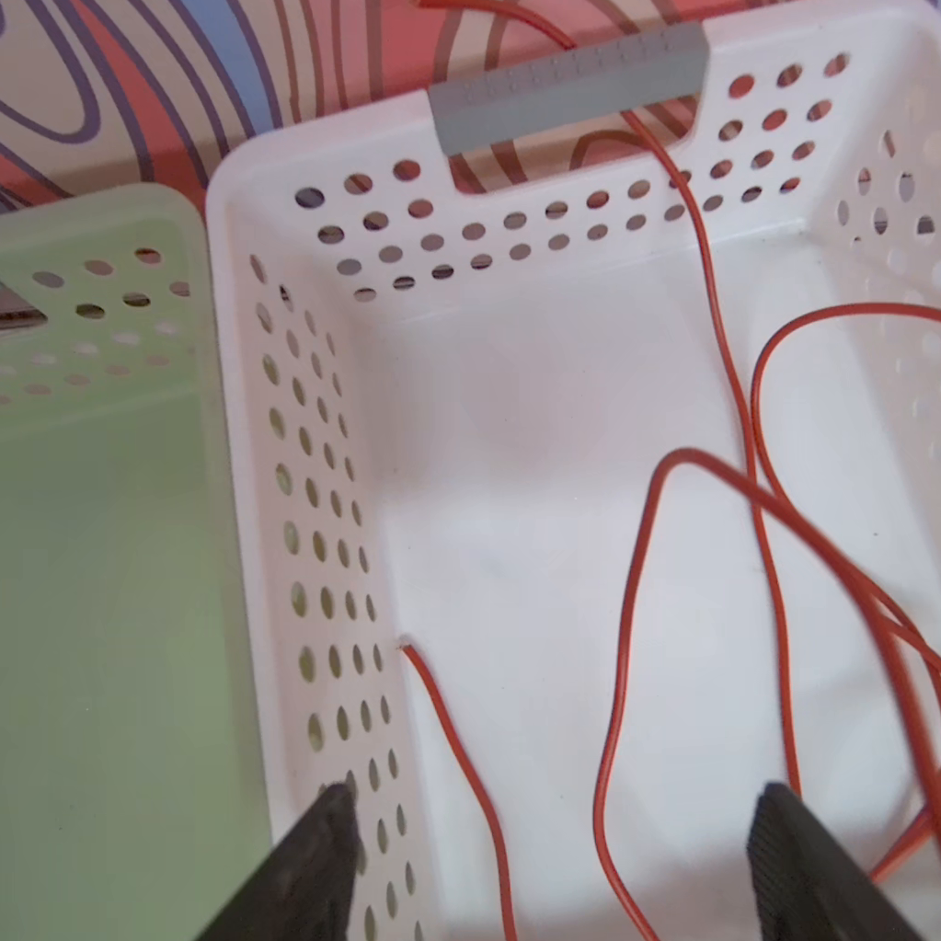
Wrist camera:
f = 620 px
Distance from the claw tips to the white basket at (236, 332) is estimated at 0.133 metres.
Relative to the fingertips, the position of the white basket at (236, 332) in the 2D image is higher.
